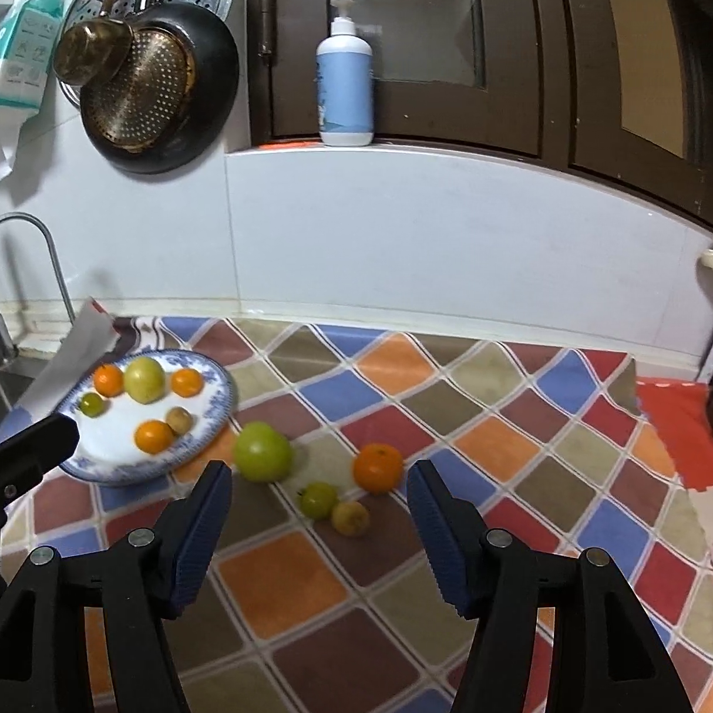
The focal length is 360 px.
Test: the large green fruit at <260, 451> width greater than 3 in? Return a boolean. false
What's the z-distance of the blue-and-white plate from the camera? Estimated at 12.0 in.
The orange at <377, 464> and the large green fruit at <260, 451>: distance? Approximately 3.6 in.
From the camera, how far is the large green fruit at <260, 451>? I'd say 10.8 in.
